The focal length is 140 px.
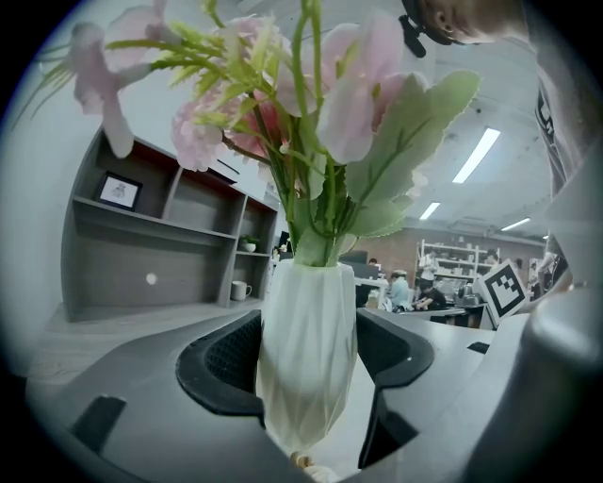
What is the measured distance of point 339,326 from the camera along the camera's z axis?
69 millimetres

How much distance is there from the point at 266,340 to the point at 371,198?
9.6 centimetres

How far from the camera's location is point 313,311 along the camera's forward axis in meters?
0.07

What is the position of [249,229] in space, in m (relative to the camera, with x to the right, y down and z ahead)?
(-0.352, -0.076, 0.872)

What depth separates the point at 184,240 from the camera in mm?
523

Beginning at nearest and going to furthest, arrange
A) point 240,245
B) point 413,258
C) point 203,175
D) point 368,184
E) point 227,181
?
point 368,184 → point 203,175 → point 227,181 → point 240,245 → point 413,258

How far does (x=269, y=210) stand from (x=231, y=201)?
251 mm

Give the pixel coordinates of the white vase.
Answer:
[306, 310]

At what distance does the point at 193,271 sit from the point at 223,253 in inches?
6.82

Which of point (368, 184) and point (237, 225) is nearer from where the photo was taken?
point (368, 184)

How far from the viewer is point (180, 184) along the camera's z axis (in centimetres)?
48.3

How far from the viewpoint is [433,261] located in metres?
3.35

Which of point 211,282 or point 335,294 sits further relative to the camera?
point 211,282

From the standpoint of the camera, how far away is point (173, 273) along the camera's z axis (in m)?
0.49

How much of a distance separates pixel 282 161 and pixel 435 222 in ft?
18.23

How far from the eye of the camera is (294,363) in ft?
0.21

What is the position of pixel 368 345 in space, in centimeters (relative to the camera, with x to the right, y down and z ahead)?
(3.7, 5.9, 6.6)

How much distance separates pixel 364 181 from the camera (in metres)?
0.06
